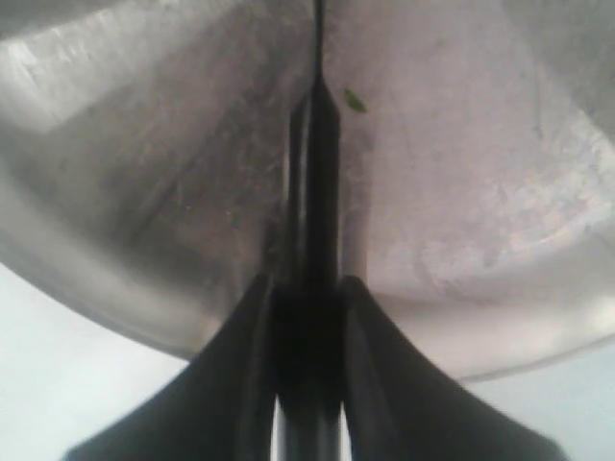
Operator: Compute the depth of the knife @ <318, 240> in camera coordinates. (in metres)
Robot: 0.115
Operator: Tell me the distance between the camera and the steel plate @ <499, 222>. (in metres)
Robot: 0.124
Operator: Tell me the distance from the viewpoint to point <175, 328>. (in metres)
Robot: 0.132
Operator: What depth does the camera see point <441, 146> at (metres)?
Robot: 0.116
Operator: What's the z-distance of point <554, 216> from the camera (metres)?
Robot: 0.123
Operator: Tell me the distance from the viewpoint to point <400, 66>. (in metres)
Robot: 0.110
Operator: Estimate the camera's range to point <392, 192>. (in metres)
Robot: 0.120
Operator: depth from camera for point <57, 206>
(in metres)
Robot: 0.120
